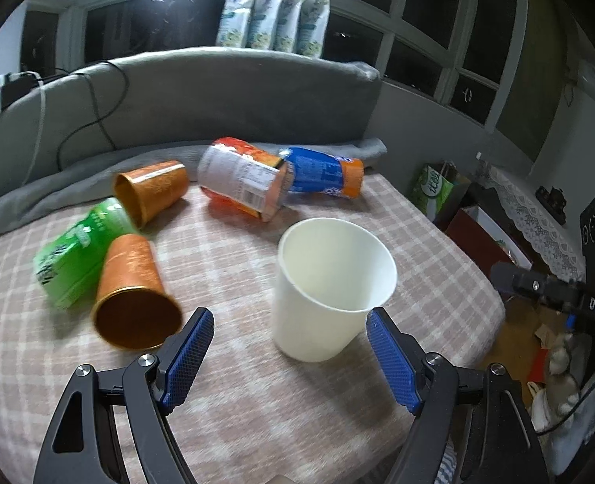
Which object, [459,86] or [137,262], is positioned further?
[459,86]

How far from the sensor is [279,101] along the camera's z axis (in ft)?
1.149

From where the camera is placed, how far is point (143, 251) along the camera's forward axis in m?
0.166

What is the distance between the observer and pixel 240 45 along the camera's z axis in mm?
369

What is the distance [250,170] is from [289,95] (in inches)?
7.82

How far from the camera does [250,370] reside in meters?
0.167

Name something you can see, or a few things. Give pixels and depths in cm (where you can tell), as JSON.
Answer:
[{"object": "orange metallic cup", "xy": [132, 296]}, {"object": "plaid blanket", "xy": [256, 378], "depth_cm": 16.3}, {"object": "green can", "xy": [79, 252]}, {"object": "white paper cup", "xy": [327, 296]}, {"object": "red-labelled container", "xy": [242, 179], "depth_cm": 24.6}, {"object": "blue-and-orange bottle", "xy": [323, 174], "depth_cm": 31.8}]

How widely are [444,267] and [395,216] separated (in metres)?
0.113

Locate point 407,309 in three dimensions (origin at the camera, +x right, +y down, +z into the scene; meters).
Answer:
(0.119, 0.072, 0.235)

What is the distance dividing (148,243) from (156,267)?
36 millimetres

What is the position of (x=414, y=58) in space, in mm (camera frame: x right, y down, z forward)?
(769, -1191, 1098)

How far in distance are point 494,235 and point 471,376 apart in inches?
33.12

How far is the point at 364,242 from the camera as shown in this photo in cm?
15.9

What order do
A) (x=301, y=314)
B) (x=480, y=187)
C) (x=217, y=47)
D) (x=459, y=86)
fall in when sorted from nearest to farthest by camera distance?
1. (x=301, y=314)
2. (x=217, y=47)
3. (x=480, y=187)
4. (x=459, y=86)

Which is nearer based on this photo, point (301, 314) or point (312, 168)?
point (301, 314)

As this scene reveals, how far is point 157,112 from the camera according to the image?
27.2 centimetres

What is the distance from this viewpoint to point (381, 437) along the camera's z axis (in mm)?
138

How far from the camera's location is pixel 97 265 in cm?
16.6
